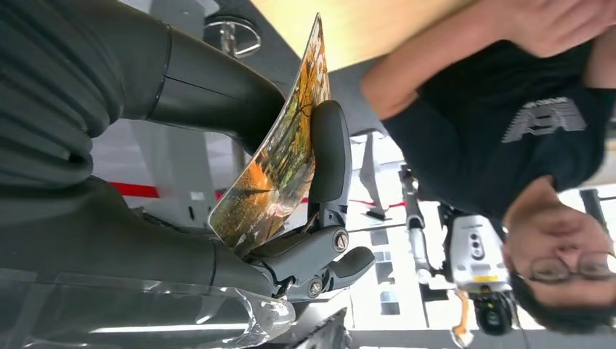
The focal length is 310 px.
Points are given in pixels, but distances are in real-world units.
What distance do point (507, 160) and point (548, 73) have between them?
0.205m

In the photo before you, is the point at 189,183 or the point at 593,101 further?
the point at 189,183

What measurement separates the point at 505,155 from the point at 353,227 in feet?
17.673

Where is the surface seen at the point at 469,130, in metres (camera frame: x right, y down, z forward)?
(0.356, -0.105, 0.682)

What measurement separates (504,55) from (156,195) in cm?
108.4

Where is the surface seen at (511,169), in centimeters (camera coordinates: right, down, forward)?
(45.0, -2.1, 68.2)

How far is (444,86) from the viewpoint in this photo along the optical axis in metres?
0.750

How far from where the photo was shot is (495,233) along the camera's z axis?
157.5cm

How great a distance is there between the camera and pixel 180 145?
111.2 cm

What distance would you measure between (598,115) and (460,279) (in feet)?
3.720

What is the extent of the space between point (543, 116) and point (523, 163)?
11.2 centimetres

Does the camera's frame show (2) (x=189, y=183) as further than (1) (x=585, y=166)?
Yes

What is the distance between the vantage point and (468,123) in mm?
685

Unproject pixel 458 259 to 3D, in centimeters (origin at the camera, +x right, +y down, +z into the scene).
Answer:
(78.4, 41.9, 161.6)

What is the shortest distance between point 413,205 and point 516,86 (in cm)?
124.9

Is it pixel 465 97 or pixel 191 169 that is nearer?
pixel 465 97

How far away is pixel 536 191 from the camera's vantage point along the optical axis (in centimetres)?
67.5

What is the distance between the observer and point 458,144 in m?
0.677

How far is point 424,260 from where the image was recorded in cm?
175.3

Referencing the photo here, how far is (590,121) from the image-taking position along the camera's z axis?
2.267 ft

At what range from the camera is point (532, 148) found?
683 mm
